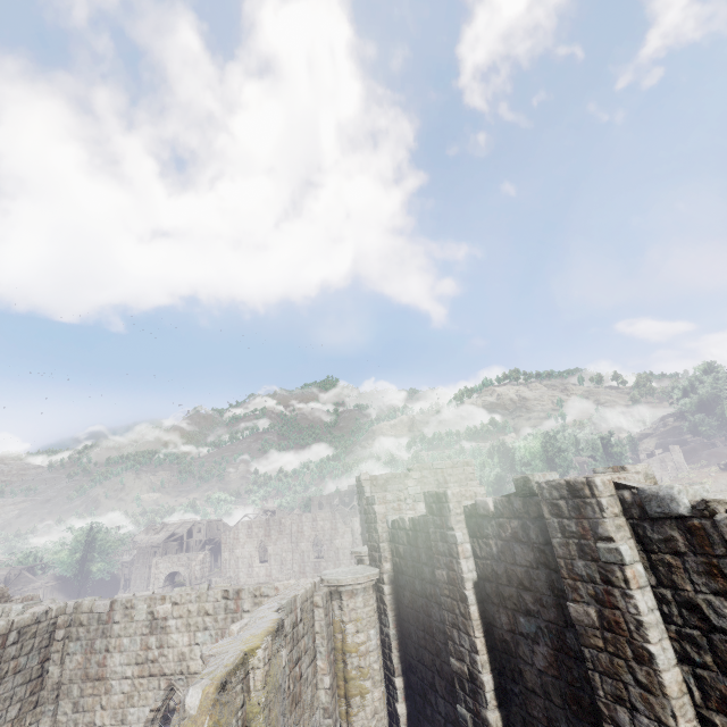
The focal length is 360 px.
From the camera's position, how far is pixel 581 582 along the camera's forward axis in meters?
6.24

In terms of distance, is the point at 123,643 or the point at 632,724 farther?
the point at 123,643

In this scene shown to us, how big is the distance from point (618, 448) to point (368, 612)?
197 ft

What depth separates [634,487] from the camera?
591 cm

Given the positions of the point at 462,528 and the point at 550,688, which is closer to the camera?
the point at 550,688

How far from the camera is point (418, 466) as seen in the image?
2116cm

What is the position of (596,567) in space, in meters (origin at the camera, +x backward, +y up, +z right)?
(-6.00, -3.37, 3.86)

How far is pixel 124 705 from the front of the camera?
1220cm

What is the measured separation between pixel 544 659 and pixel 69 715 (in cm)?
1570

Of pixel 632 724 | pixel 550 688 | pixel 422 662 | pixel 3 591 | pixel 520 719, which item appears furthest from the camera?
pixel 3 591

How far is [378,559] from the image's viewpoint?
13453mm

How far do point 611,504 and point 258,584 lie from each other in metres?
12.0

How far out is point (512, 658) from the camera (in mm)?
7992

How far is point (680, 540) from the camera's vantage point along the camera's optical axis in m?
5.31

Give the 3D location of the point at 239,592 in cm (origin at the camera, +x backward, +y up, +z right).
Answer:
(-1273, -801, -435)

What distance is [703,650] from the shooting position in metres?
5.01

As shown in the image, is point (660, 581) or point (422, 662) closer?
point (660, 581)

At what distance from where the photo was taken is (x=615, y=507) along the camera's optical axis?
6.01 meters

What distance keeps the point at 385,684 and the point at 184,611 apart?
24.4 feet

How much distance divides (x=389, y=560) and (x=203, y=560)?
5130 centimetres

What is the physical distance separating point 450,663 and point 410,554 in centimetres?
319

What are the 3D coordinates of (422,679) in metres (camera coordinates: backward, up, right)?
(-11.19, -9.74, 1.80)

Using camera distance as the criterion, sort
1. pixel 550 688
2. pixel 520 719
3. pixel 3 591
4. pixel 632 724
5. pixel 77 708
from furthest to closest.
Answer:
pixel 3 591 → pixel 77 708 → pixel 520 719 → pixel 550 688 → pixel 632 724
